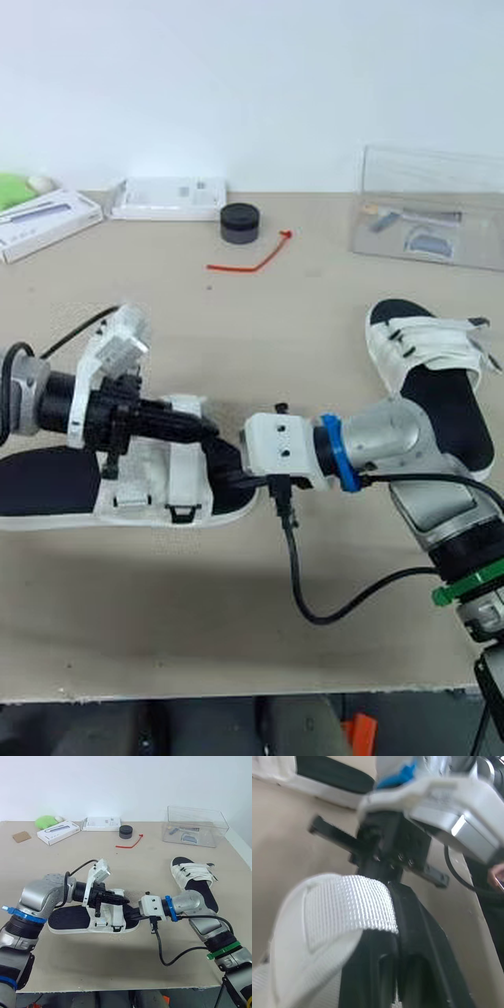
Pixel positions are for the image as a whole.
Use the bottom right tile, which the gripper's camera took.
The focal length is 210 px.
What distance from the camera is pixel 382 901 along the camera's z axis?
0.064m

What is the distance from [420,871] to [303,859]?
0.129 meters

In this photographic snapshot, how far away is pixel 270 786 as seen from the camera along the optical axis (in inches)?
10.78

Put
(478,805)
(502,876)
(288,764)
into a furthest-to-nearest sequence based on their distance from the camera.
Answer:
1. (502,876)
2. (288,764)
3. (478,805)

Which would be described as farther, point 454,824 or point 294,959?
point 454,824

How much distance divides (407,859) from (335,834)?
0.061 meters

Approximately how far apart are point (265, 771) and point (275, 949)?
0.260 meters

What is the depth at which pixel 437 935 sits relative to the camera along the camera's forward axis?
6.1 centimetres

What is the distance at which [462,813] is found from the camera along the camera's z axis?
96mm

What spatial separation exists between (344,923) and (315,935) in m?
0.011

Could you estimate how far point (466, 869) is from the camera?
1.059 feet

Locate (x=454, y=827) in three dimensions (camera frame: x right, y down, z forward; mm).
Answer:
(35, -25, 97)

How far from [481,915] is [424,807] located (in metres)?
0.214

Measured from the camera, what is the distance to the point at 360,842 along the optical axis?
0.172 m

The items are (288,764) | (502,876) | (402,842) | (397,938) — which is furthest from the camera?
(502,876)

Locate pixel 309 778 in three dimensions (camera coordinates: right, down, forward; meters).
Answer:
(-0.087, -0.131, 0.258)

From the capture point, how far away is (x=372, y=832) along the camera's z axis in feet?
0.524

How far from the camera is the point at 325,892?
0.065 meters

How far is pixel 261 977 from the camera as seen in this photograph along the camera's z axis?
0.085 metres

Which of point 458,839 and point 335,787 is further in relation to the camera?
point 335,787

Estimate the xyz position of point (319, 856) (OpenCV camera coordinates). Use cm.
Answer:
(-6.5, -2.8, 22.9)

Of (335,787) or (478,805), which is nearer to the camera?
(478,805)

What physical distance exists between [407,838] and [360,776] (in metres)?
0.201
